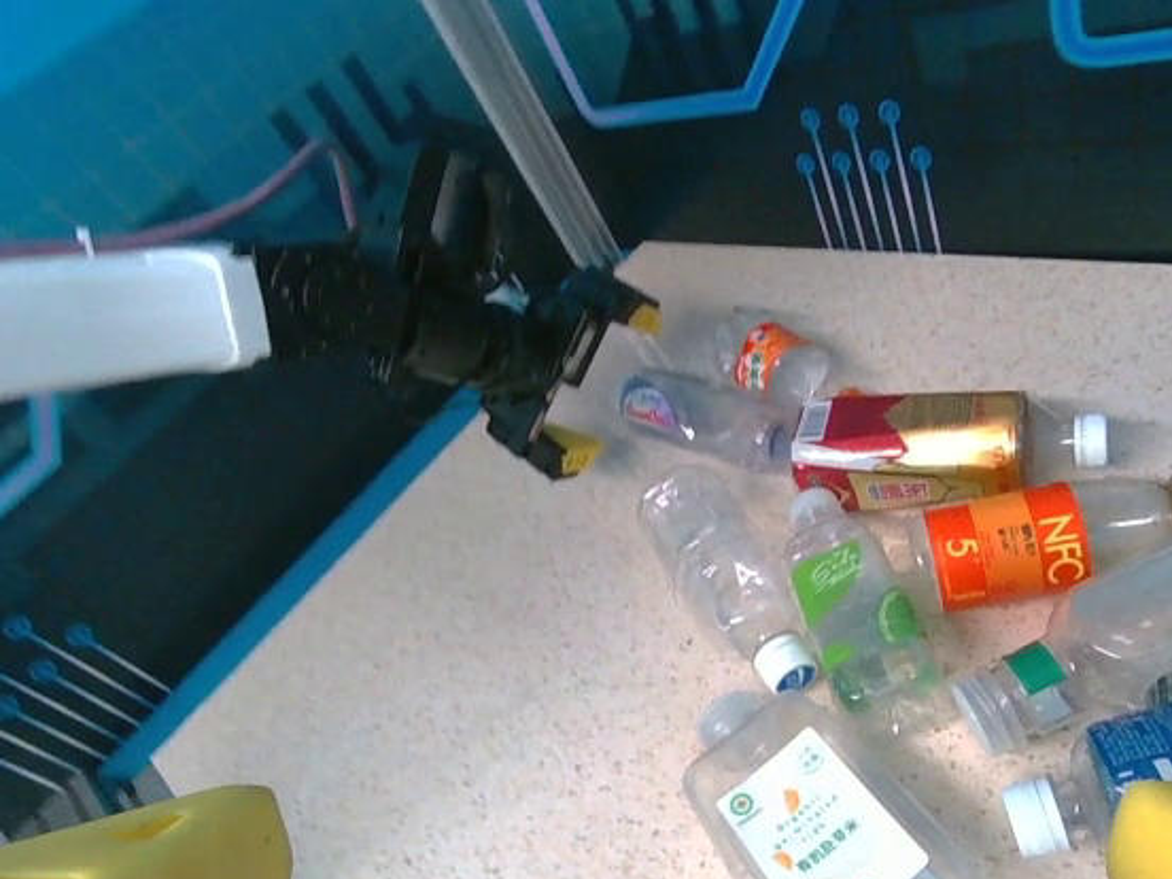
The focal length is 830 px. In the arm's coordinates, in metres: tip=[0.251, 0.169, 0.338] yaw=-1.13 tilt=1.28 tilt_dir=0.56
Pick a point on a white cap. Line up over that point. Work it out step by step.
White cap: pixel (1030, 801)
Where the gripper would land: below the image
Error right in the image ≈ 0.041 m
Error up in the image ≈ 0.124 m
Image right, in the arm's axes = (cos(yaw), sin(yaw)) = (cos(-1.13), sin(-1.13)) = (0.427, -0.904)
Image up, in the arm's axes = (-sin(yaw), cos(yaw)) = (0.904, 0.427)
Move = error right × image right + error up × image up = 0.041 × (0.427, -0.904) + 0.124 × (0.904, 0.427) = (0.130, 0.016) m
Goal = tip + move = (0.251, 0.169) + (0.130, 0.016) = (0.381, 0.185) m
Length of the move = √(0.130² + 0.016²) = 0.131 m
Lined up already (within 0.02 m)? 0.131 ≥ 0.02, so no
